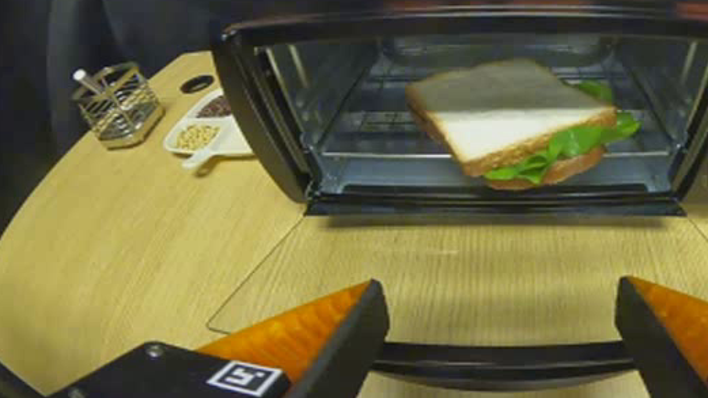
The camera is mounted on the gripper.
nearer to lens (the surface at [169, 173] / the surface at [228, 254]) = The surface at [228, 254].
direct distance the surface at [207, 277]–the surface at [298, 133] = 0.162 metres.
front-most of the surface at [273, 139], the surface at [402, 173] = The surface at [273, 139].
